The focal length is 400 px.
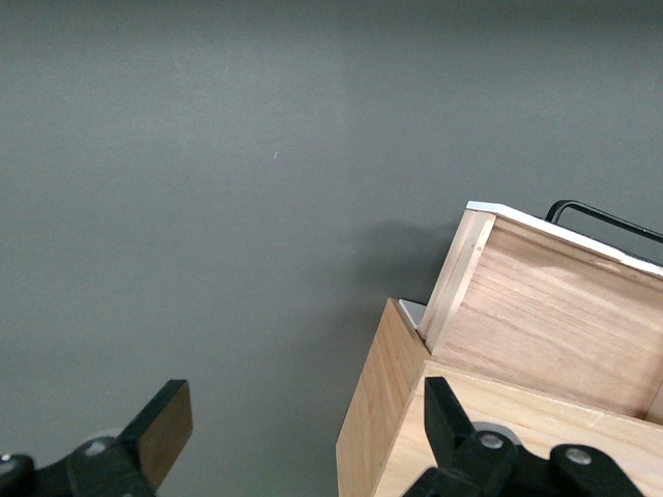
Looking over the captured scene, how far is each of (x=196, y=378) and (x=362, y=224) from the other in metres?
0.34

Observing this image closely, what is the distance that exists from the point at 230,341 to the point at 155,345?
0.11 m

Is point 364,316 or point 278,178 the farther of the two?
point 364,316

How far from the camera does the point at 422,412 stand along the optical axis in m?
0.39

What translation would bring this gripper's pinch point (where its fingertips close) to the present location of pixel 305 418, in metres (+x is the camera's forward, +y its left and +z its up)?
(0.457, 0.036, -0.195)

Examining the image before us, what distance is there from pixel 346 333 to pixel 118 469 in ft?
1.66

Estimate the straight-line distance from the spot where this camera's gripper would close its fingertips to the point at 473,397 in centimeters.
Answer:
27.6

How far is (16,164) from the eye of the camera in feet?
1.74

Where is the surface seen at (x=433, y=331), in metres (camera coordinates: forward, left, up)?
(0.420, -0.103, -0.083)

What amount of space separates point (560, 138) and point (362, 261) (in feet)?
1.05

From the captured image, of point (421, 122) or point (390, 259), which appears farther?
point (390, 259)

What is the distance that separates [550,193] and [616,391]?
0.27 metres

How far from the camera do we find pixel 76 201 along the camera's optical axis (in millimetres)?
542

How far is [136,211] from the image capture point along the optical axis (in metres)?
0.55

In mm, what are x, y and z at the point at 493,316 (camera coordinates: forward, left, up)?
(464, -184, -73)

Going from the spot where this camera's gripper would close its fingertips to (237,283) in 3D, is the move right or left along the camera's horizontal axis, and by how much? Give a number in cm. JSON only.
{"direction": "left", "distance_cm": 12.8}

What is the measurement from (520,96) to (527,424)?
1.332 feet

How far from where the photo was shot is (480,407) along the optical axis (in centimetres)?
38.9

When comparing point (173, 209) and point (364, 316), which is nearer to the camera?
point (173, 209)

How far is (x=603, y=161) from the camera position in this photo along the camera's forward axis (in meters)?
0.55

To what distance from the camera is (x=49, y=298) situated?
1.868ft

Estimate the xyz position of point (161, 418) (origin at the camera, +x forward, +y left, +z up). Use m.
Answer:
(0.126, 0.055, -0.052)

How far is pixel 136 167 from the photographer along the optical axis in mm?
535

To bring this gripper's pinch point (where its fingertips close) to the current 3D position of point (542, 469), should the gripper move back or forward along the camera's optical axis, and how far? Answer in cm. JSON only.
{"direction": "back", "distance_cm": 6.3}

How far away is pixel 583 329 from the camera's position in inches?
18.51
